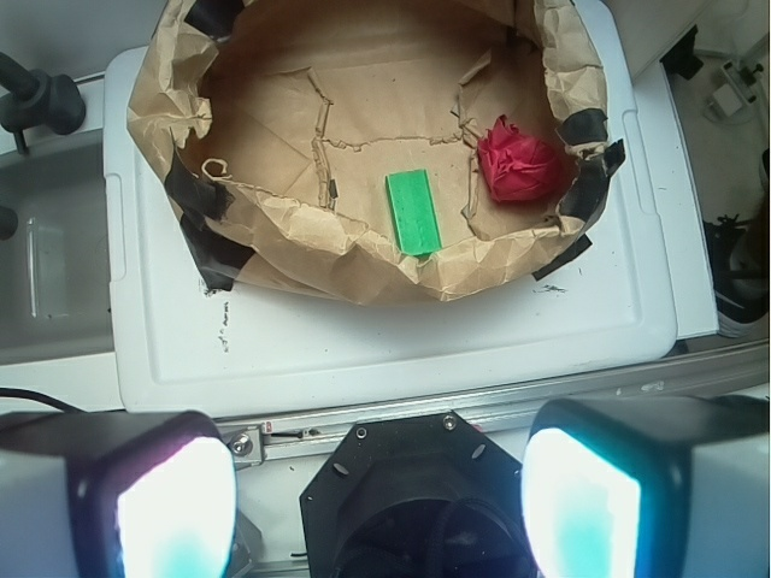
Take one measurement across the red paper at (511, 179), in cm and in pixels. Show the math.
Actual size ≈ 4.9 cm
Edges: (497, 203), (538, 139)
Apparent size = √((538 - 497)² + (203 - 139)²) = 76 px
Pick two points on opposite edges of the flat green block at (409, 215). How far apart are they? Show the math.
Actual size ≈ 3.1 cm
Edges: (393, 219), (435, 211)
Apparent size = √((435 - 393)² + (219 - 211)²) = 43 px
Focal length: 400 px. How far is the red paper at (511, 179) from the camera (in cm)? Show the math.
Depth = focal length · actual size / apparent size = 400 · 4.9 / 76 = 25.8 cm
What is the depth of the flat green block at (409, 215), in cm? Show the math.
Depth = focal length · actual size / apparent size = 400 · 3.1 / 43 = 28.8 cm
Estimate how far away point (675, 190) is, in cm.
30.0
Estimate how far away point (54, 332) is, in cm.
31.0
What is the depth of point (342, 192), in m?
0.30
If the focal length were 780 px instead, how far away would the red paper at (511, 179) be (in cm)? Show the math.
Depth = focal length · actual size / apparent size = 780 · 4.9 / 76 = 50.3 cm
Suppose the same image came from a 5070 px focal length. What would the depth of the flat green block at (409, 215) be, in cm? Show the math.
Depth = focal length · actual size / apparent size = 5070 · 3.1 / 43 = 365.5 cm
